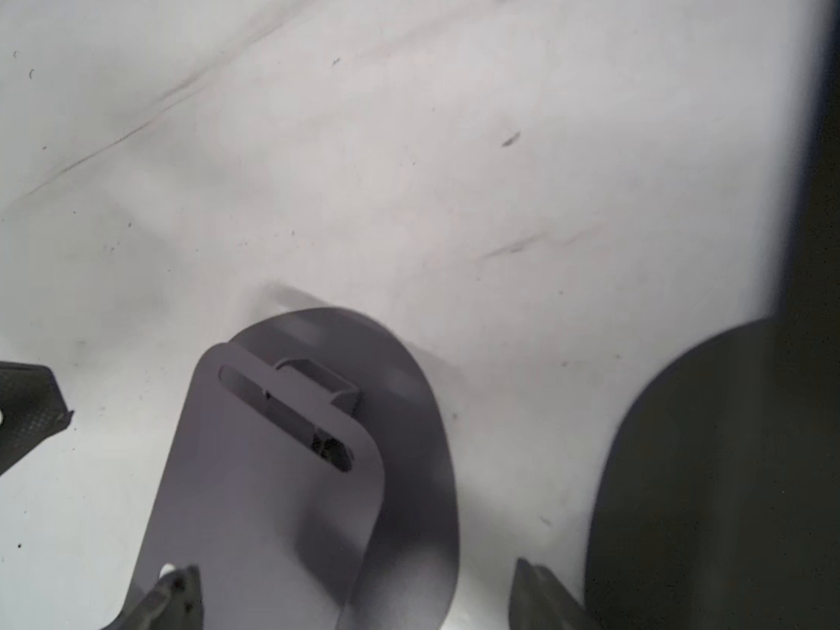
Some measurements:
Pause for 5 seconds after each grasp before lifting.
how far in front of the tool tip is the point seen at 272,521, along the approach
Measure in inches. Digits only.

0.7

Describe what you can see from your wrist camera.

A dark grey object with rounded corners, made of a slotted flat plate over a rounded base, sits on a pale, marked surface. A large, dark shape fills the right side of the view. Dark tips poke in at the bottom edge, and another dark piece shows at the left edge.

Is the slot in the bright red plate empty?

The slotted plate is dark grey, not red.

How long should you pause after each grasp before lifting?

5 seconds

